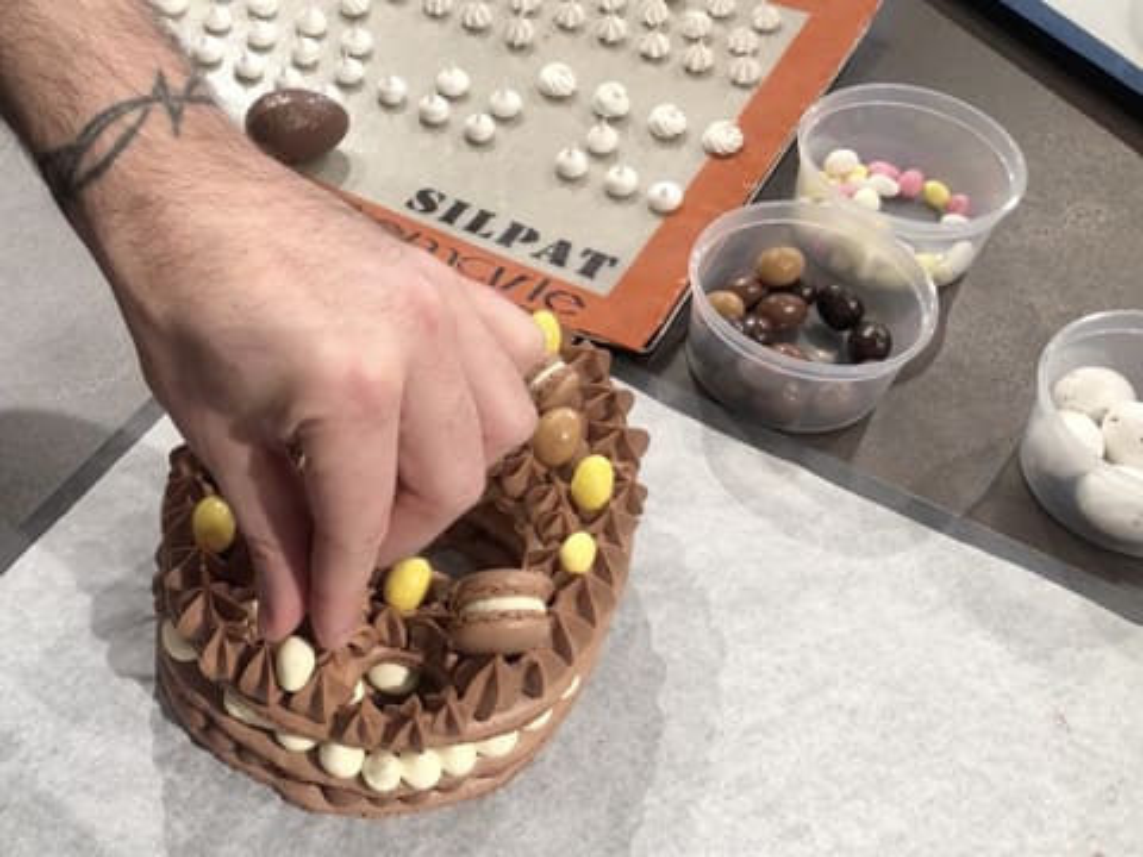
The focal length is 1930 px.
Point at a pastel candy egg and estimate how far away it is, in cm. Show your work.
Position in the image: (1091, 391)
Endpoints: (1053, 393), (1134, 389)
Apparent size = sqrt((1134 - 1053)^2 + (393 - 389)^2) = 81 px
Real size: about 3.6 cm
Depth = focal length * real size / apparent size = 1930 * 3.6 / 81 = 85.8 cm
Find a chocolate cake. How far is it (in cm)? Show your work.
Position in the image: (422, 624)
Endpoints: (198, 739), (641, 501)
Apparent size = sqrt((641 - 198)^2 + (739 - 501)^2) = 503 px
Real size: about 18.4 cm
Depth = focal length * real size / apparent size = 1930 * 18.4 / 503 = 70.6 cm
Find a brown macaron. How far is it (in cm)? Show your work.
Position in the image: (501, 612)
Endpoints: (453, 622), (546, 603)
Apparent size = sqrt((546 - 453)^2 + (622 - 603)^2) = 95 px
Real size: about 3.4 cm
Depth = focal length * real size / apparent size = 1930 * 3.4 / 95 = 69.1 cm
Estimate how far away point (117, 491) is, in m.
0.818
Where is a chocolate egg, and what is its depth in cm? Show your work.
Position in the image: (296, 124)
Endpoints: (246, 122), (348, 127)
Apparent size = sqrt((348 - 246)^2 + (127 - 122)^2) = 102 px
Real size: about 4.9 cm
Depth = focal length * real size / apparent size = 1930 * 4.9 / 102 = 92.7 cm
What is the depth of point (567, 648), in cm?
69.1
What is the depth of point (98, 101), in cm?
61.9
